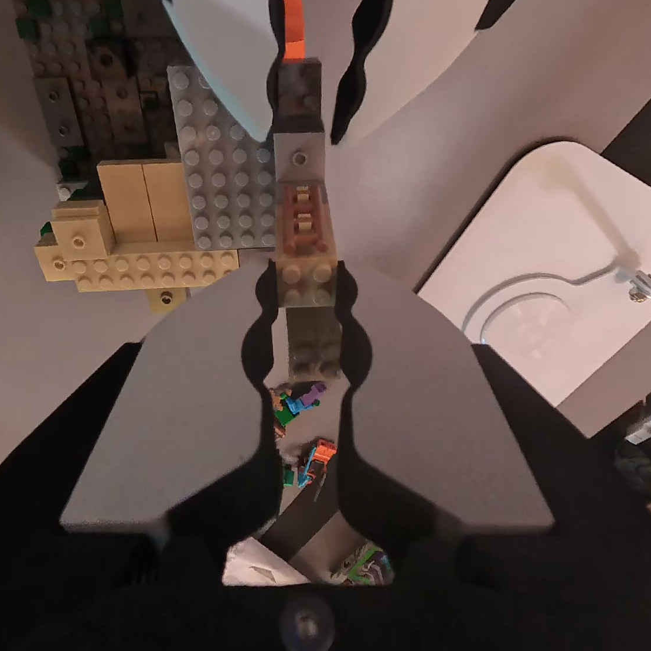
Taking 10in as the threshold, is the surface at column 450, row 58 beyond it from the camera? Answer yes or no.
No
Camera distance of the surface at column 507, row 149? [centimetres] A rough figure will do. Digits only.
26
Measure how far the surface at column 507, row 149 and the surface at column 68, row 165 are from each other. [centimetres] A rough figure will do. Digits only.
24
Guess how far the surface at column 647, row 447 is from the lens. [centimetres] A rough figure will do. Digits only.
164
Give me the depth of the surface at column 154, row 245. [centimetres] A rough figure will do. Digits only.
18
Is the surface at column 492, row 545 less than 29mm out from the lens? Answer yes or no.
No
